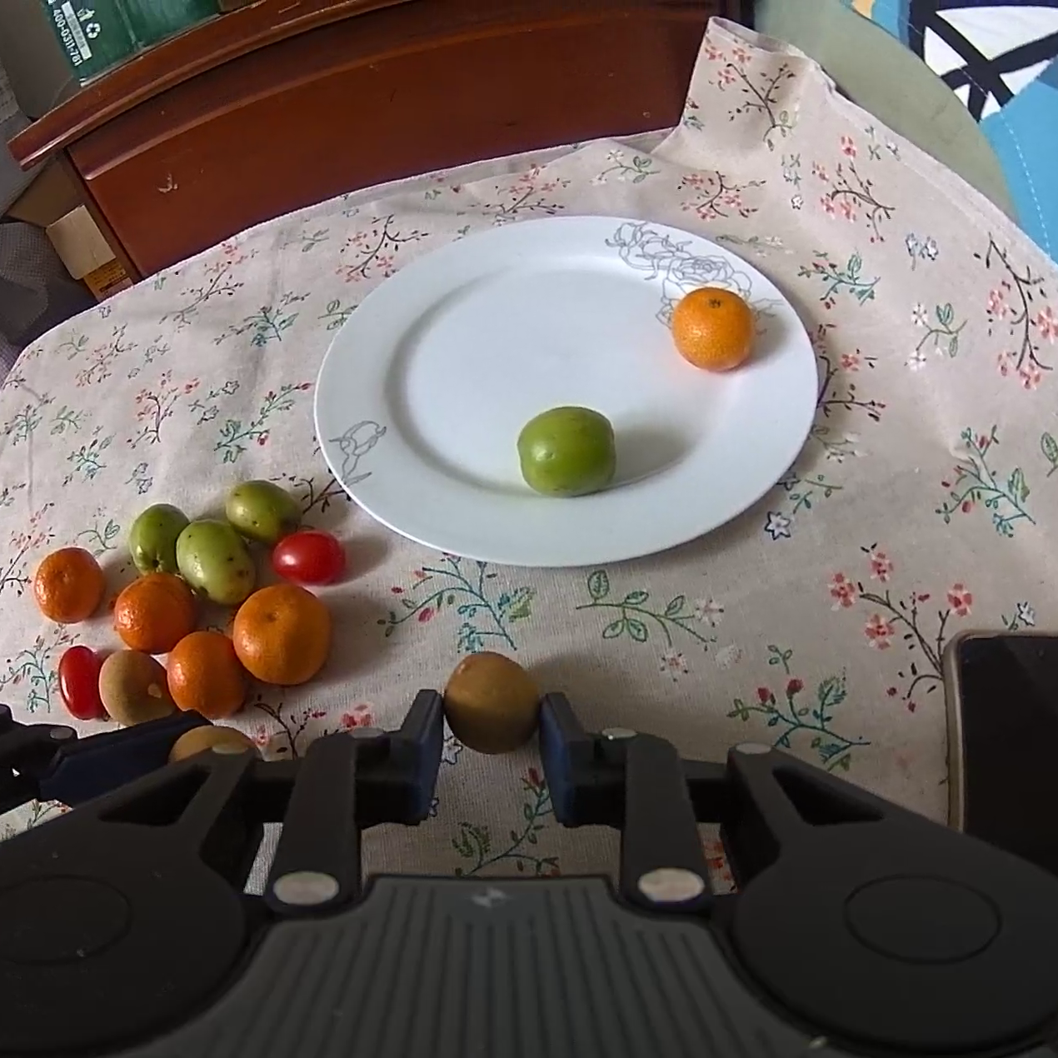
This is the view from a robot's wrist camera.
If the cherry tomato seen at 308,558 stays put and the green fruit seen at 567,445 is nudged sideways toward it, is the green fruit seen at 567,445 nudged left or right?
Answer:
left
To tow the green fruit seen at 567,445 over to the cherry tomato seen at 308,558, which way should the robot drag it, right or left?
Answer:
left
